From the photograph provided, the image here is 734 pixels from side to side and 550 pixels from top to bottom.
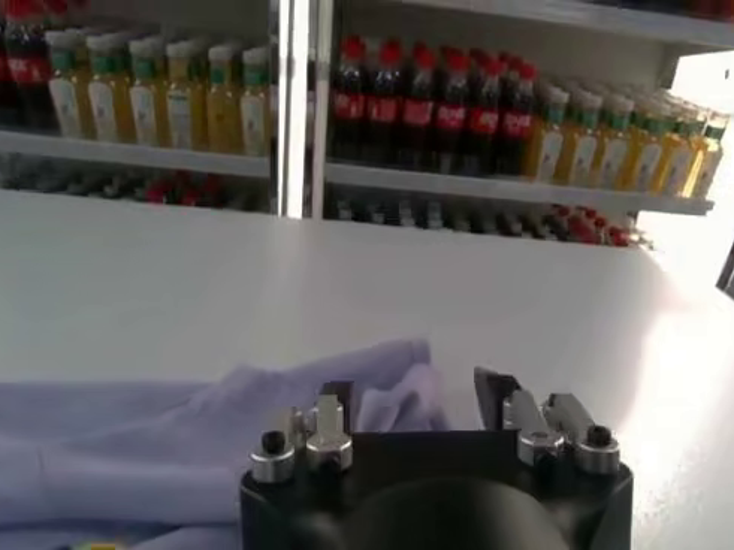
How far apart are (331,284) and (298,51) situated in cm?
60.3

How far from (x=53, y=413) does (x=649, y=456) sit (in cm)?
32.2

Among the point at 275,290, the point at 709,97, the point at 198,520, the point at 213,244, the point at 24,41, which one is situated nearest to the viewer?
the point at 198,520

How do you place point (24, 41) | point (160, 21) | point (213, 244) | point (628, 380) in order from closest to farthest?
1. point (628, 380)
2. point (213, 244)
3. point (24, 41)
4. point (160, 21)

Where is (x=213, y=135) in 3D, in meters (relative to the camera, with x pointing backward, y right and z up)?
(-1.053, -0.315, 0.288)

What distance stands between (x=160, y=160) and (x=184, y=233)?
2.118ft

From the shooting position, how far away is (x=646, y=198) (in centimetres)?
105.2

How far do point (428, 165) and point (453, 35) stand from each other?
1.398 ft

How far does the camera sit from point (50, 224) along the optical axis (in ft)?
1.552

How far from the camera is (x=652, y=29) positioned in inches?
36.97

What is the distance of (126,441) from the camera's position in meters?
0.244

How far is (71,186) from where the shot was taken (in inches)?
48.65

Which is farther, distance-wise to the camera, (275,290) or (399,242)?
(399,242)

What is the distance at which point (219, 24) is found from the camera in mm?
1276

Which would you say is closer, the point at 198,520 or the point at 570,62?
the point at 198,520

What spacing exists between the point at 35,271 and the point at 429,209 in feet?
3.118

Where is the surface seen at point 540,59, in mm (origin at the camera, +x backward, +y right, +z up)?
(-1284, 461, 573)

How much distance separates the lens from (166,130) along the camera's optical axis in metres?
1.049

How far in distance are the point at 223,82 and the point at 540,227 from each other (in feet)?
2.627

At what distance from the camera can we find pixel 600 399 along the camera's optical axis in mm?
308

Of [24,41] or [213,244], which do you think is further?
[24,41]

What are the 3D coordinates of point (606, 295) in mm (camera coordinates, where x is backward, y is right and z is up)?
(-443, 223, -19)

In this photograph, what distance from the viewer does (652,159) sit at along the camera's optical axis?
103.0 cm
